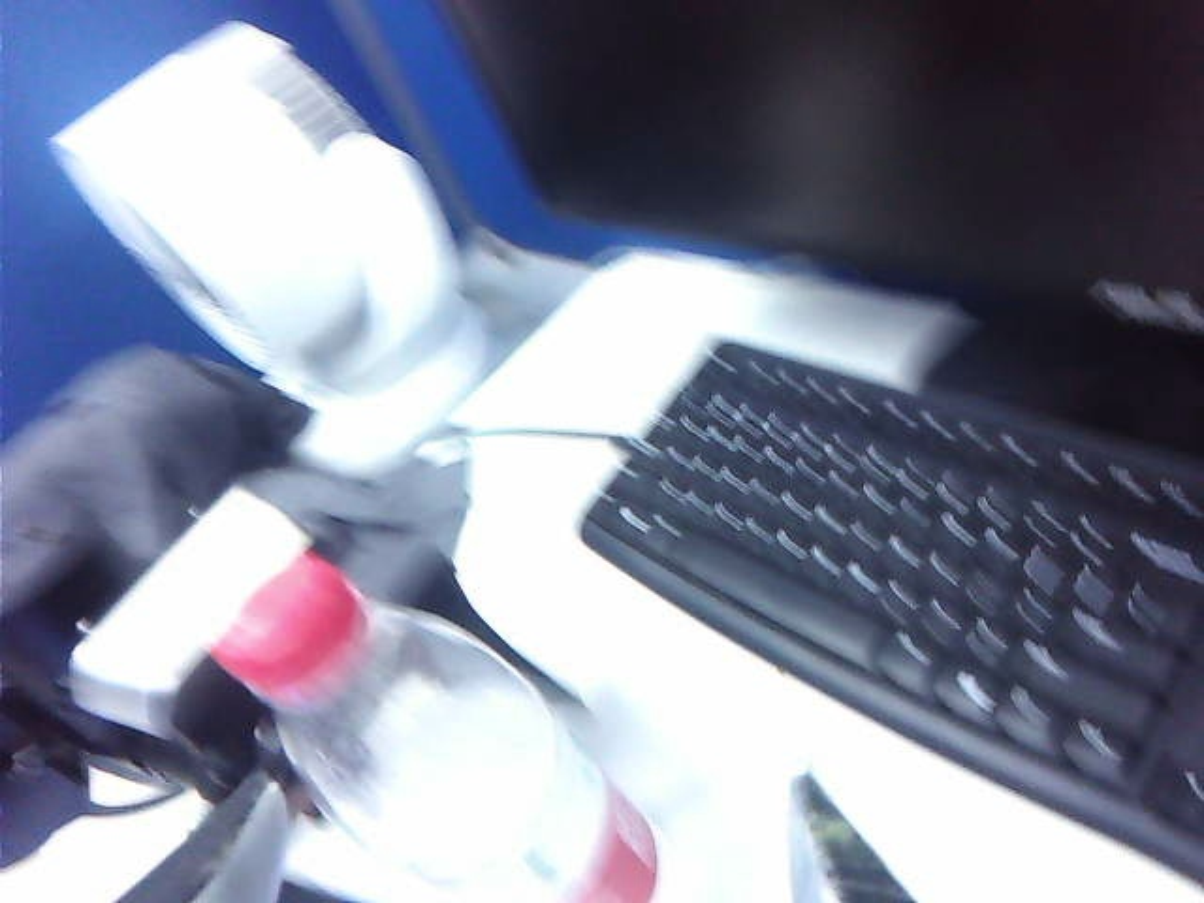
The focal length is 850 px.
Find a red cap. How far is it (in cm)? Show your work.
Position in the image: (298, 625)
Endpoints: (258, 593), (328, 671)
Apparent size = √((328 − 258)² + (671 − 593)²) = 105 px
Physical size ≈ 2.5 cm
Distance = focal length × physical size ÷ apparent size = 850 × 2.5 ÷ 105 = 20.2 cm
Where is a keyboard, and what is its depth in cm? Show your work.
Position in the image: (971, 569)
Endpoints: (883, 721), (1032, 418)
Apparent size = √((1032 − 883)² + (721 − 418)²) = 338 px
Physical size ≈ 15.0 cm
Distance = focal length × physical size ÷ apparent size = 850 × 15.0 ÷ 338 = 37.7 cm
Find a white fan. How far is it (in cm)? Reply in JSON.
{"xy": [294, 230], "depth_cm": 54.8}
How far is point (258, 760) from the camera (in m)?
0.27
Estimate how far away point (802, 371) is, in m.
0.46
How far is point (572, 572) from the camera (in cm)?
47.0
